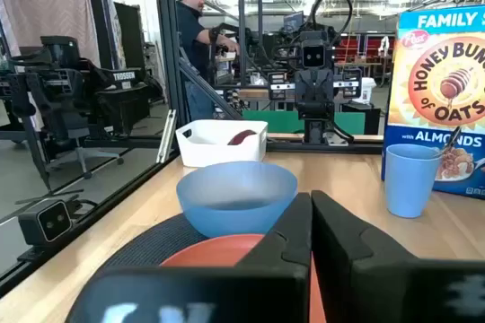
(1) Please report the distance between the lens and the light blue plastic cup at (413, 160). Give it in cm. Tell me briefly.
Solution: Estimated at 40.5 centimeters.
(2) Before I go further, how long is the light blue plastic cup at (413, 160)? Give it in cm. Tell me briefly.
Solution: Estimated 11.5 centimeters.
